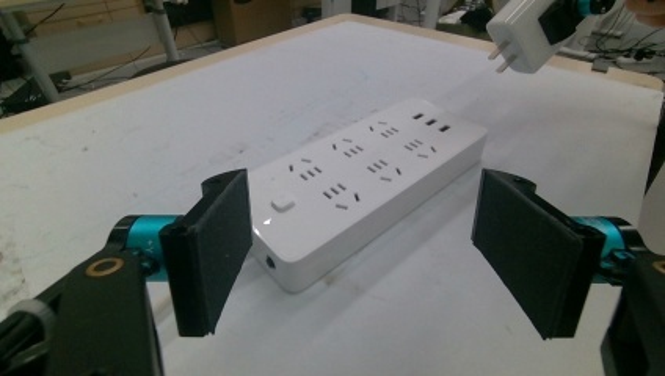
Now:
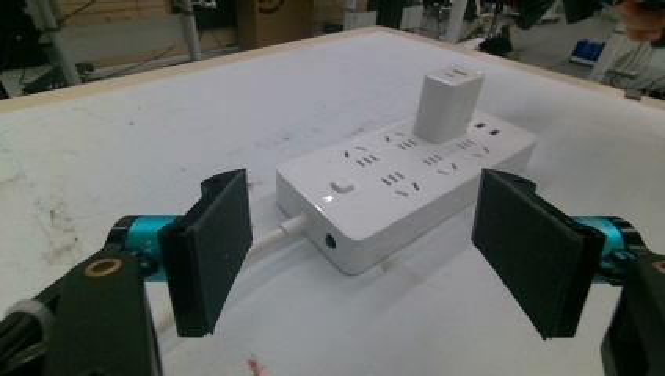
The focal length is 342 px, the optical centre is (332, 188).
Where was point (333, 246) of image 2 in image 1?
[273, 267]
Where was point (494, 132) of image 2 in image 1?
[444, 128]
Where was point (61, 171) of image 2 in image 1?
[11, 208]
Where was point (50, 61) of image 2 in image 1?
[24, 74]
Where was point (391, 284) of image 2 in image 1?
[333, 299]
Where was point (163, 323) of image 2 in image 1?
hidden
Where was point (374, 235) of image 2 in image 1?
[309, 255]
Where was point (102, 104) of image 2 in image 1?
[56, 130]
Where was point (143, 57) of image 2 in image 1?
[120, 60]
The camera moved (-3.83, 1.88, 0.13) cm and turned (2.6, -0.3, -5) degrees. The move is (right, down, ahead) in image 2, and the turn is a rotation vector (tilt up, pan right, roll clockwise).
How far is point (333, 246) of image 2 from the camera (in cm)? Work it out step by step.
Same point in image 1: (273, 267)
Lens distortion: small
Corrected for the turn = (273, 267) rotated by (-2.6, 0.3, 5) degrees = (267, 278)
Disparity in x = 267 - 333 = -66 px
Pixels from centre = 267 - 332 = -65 px
Depth = (focal length * move right - pixels from centre * move ahead) / disparity = (342 * (-3.83) - (-65) * 0.13) / (-66) = (-1309.86 - (-8.45)) / (-66) = -1301.41 / (-66) = 19.7 cm
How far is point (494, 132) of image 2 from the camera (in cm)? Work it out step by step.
Same point in image 1: (444, 128)
Lens distortion: small
Corrected for the turn = (444, 128) rotated by (-2.6, 0.3, 5) degrees = (449, 154)
Disparity in x = 449 - 494 = -45 px
Pixels from centre = 449 - 332 = 117 px
Depth = (focal length * move right - pixels from centre * move ahead) / disparity = (342 * (-3.83) - 117 * 0.13) / (-45) = (-1309.86 - 15.21) / (-45) = -1325.07 / (-45) = 29.4 cm
